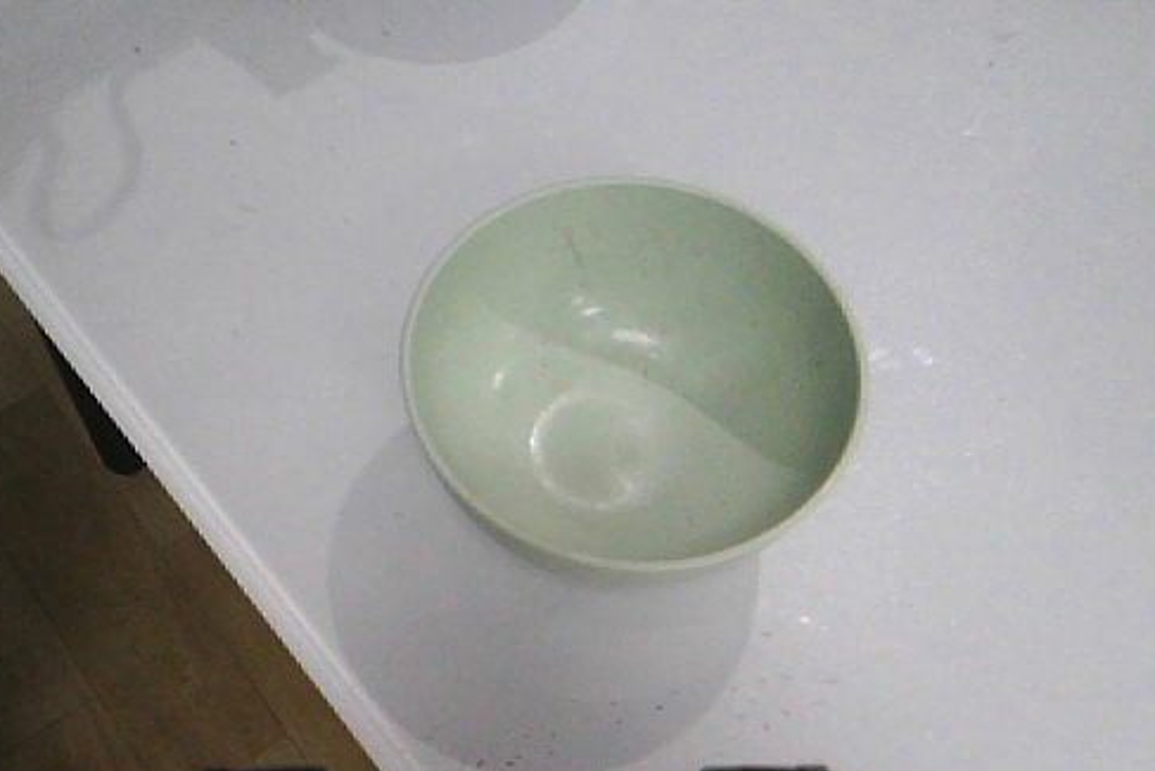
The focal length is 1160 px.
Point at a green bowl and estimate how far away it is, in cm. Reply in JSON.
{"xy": [629, 361], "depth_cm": 38.8}
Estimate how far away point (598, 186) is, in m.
0.354
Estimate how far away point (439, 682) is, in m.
0.356
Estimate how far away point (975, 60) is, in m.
0.469
